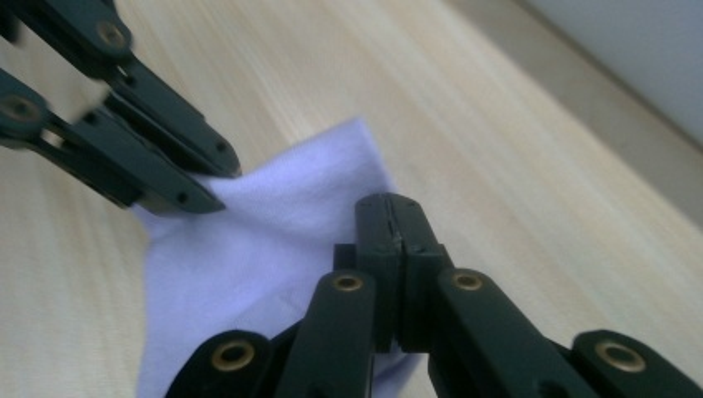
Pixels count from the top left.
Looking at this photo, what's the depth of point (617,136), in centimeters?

Point (617,136) is at a depth of 14.8 centimeters.

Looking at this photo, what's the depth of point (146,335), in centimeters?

Point (146,335) is at a depth of 11.5 centimeters.

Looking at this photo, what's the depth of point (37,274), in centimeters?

Point (37,274) is at a depth of 12.1 centimeters.

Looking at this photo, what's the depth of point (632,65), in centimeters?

Point (632,65) is at a depth of 14.7 centimeters.

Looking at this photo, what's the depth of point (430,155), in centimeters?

Point (430,155) is at a depth of 14.3 centimeters.

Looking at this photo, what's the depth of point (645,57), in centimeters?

Point (645,57) is at a depth of 14.1 centimeters.

